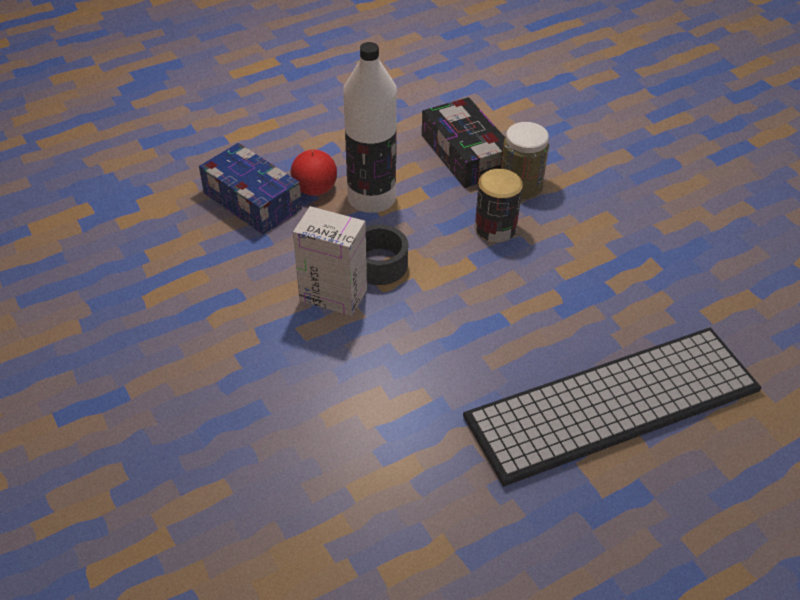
Relative to the camera, the keyboard at 608,405 sits at a depth of 1.40 m.
Out of pixel 679,378 and the box at 463,139, the one further from the camera is the box at 463,139.
Between pixel 418,539 and pixel 726,357, the more distant from the lens is pixel 726,357.
Relative to the camera, the can at 498,205 sits at a depth of 1.59 m.
The camera is separated from pixel 323,89 by 1.96 m.
The picture puts pixel 651,398 at a depth of 1.41 m.
